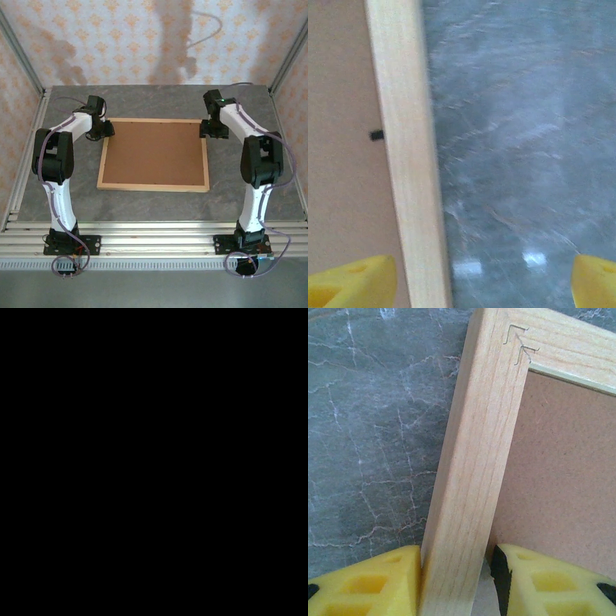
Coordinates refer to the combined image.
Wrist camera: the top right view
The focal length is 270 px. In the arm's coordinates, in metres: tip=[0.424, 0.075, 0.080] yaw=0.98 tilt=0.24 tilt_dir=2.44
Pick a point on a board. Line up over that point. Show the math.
Board: at (312, 154)
Spot straight below the gripper: (480, 204)
Offset right in the image ≈ -0.088 m
Offset up in the image ≈ 0.030 m
Image right, in the arm's axes = (cos(yaw), sin(yaw)) = (cos(0.98), sin(0.98)) = (0.557, 0.830)
Image up, in the arm's axes = (-sin(yaw), cos(yaw)) = (-0.830, 0.557)
Move = offset right * image right + offset up * image up = -0.088 * (0.557, 0.830) + 0.030 * (-0.830, 0.557) = (-0.074, -0.056) m
Target = tip + move = (0.424, 0.075) + (-0.074, -0.056) = (0.350, 0.019) m
Length of the move = sqrt((-0.074)^2 + (-0.056)^2) = 0.093 m
Lined up before the move (within 0.02 m)? 0.093 >= 0.02, so no
